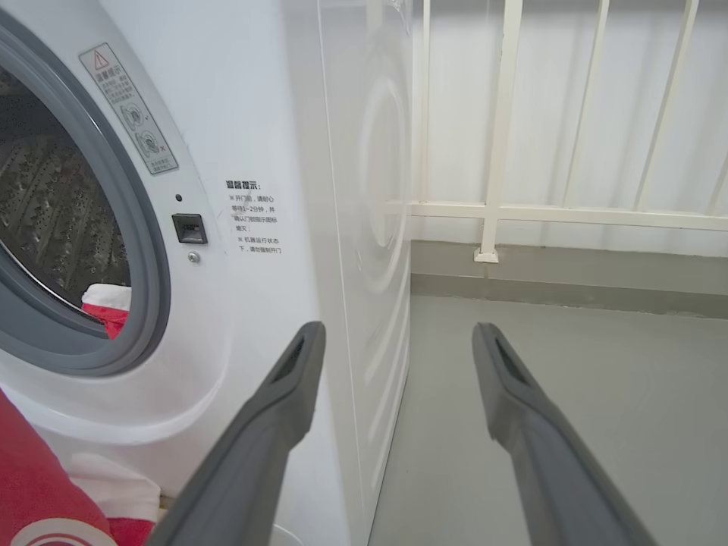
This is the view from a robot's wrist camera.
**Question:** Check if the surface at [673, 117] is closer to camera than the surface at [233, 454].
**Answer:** No

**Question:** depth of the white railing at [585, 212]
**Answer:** 43 inches

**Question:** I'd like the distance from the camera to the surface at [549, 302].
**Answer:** 41 inches

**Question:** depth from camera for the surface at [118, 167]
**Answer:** 11 inches

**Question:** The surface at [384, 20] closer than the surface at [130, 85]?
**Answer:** No

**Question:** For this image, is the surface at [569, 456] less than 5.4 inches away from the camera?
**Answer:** Yes

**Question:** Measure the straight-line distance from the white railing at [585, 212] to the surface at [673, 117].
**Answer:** 13 inches

